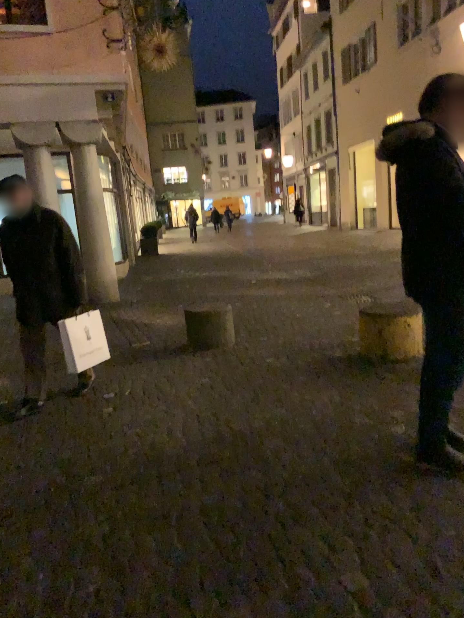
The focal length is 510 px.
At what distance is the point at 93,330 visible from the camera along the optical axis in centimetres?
404

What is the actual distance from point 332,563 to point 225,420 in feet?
4.74

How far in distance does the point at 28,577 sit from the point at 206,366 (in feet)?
8.42

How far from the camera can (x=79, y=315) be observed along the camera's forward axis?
3957 mm

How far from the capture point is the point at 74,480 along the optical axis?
262 cm

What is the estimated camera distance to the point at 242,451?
2747mm

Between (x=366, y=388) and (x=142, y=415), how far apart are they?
4.99 feet

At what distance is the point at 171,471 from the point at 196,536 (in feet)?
1.95

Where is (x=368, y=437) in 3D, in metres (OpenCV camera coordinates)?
(0.74, 0.69, 2.78)

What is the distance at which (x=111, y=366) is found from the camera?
186 inches

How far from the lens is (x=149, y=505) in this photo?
232 centimetres

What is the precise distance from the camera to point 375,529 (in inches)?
78.3

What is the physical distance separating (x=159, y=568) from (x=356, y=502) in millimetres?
851

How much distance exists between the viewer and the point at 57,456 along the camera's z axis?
116 inches

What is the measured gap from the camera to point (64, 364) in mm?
3980

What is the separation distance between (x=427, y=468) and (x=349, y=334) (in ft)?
8.16

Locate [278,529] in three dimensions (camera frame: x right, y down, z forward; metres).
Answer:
(0.18, 0.87, 2.04)

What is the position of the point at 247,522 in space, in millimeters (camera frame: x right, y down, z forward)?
(62, 873, 2113)
